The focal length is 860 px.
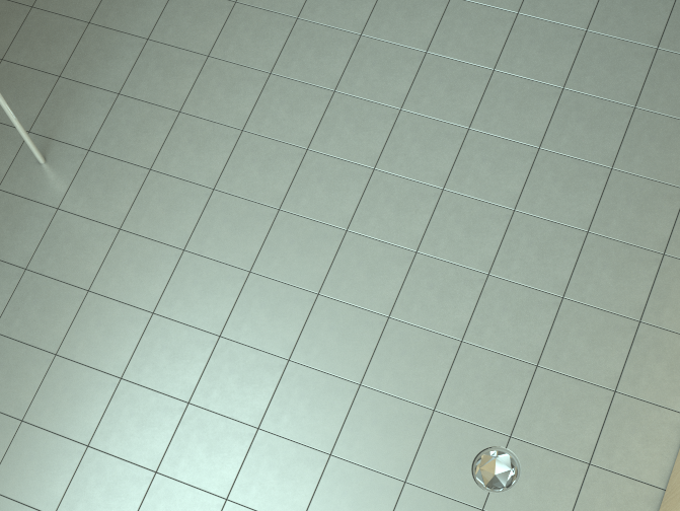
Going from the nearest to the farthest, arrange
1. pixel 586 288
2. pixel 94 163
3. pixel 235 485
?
pixel 235 485 < pixel 586 288 < pixel 94 163

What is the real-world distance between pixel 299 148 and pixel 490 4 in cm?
113

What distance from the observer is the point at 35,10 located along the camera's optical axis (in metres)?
4.70

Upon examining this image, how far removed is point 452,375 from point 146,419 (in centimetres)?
128

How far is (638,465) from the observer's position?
3.26 m

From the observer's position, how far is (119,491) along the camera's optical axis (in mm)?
3400

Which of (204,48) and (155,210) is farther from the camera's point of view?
(204,48)

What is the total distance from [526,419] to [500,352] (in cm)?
31

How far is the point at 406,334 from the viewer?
11.9 feet

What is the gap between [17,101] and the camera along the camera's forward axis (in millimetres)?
4434

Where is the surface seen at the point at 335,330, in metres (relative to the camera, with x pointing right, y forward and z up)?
(-0.02, 3.68, -0.31)

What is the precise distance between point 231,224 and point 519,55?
59.6 inches

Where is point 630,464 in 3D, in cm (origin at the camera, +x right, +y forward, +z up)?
(113, 326, -79)

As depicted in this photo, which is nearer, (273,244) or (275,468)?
(275,468)

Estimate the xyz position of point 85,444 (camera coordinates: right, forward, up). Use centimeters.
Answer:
(-106, 352, -77)

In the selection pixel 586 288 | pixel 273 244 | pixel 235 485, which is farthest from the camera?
pixel 273 244

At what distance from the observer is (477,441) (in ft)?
11.1

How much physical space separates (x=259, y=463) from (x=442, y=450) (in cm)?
74

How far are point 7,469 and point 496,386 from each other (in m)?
2.05

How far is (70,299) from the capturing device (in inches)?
152

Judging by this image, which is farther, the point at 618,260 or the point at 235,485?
the point at 618,260

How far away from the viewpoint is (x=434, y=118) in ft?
13.6

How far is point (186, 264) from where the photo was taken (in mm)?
3904
